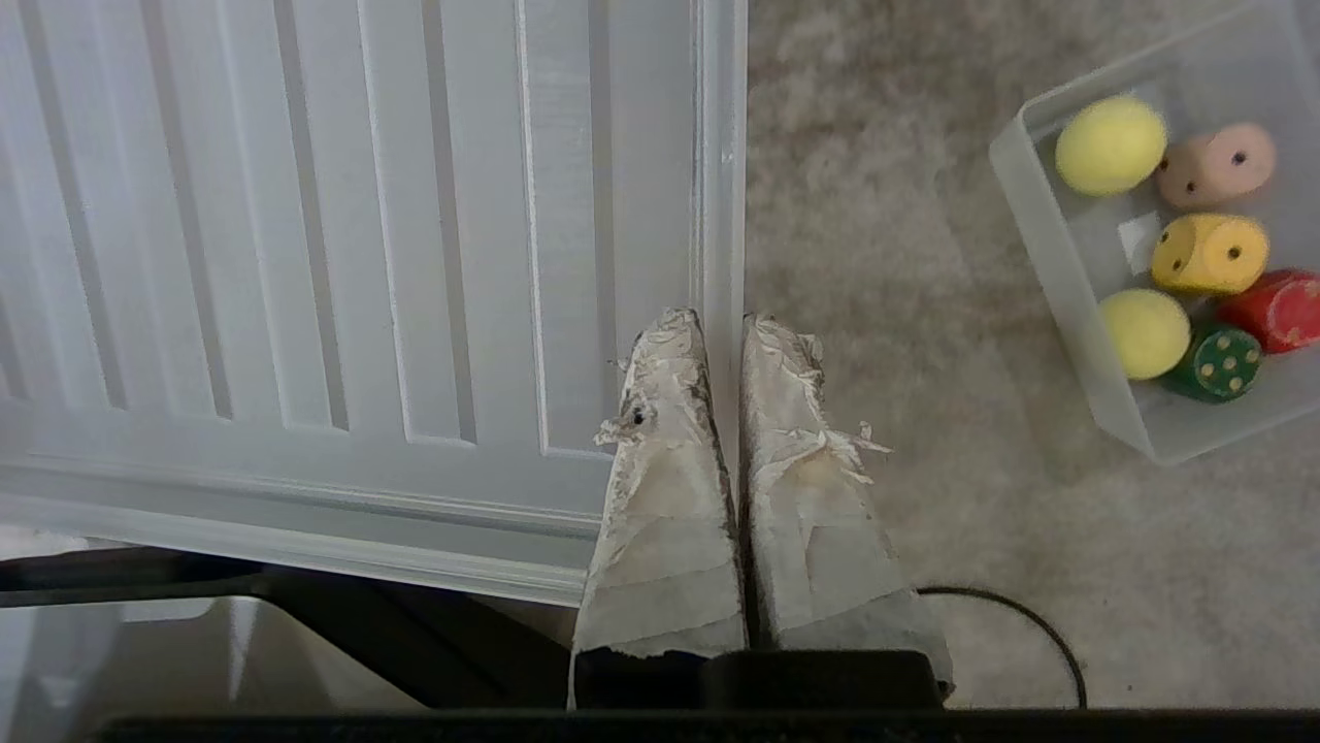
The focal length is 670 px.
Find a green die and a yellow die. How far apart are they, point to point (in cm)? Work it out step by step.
Green die: at (1212, 378), depth ≈ 45.7 cm
Yellow die: at (1212, 251), depth ≈ 44.8 cm
Offset in the image plane ≈ 8.7 cm
Depth offset = 45.7 - 44.8 = 0.9 cm
Straight-line distance = √(offset in the image plane² + depth offset²) = √(8.7² + 0.9²) = 8.7 cm
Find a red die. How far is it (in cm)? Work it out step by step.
Position in the image: (1272, 311)
Opposite edges: (1268, 272), (1268, 352)
Span in pixels = 352 - 272 = 80 px
Real span ≈ 5.6 cm
Depth = focal length × real span / span in pixels = 670 × 5.6 / 80 = 46.9 cm
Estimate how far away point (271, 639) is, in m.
0.315
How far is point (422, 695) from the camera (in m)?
0.329
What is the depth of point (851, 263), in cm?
52.2
